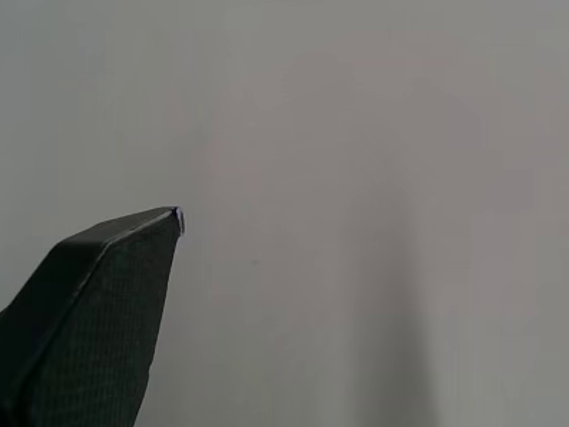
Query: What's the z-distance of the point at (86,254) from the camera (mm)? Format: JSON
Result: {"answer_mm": 72}
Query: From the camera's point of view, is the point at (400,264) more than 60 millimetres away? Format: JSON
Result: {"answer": true}
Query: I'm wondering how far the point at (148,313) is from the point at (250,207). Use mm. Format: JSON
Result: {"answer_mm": 75}
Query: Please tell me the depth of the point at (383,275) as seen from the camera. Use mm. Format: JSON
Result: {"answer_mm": 154}
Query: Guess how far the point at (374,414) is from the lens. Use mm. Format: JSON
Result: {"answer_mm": 134}
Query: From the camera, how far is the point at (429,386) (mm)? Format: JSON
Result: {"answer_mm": 139}
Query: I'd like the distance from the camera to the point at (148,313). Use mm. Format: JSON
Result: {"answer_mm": 89}
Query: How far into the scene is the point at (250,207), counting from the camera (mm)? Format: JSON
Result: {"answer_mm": 161}
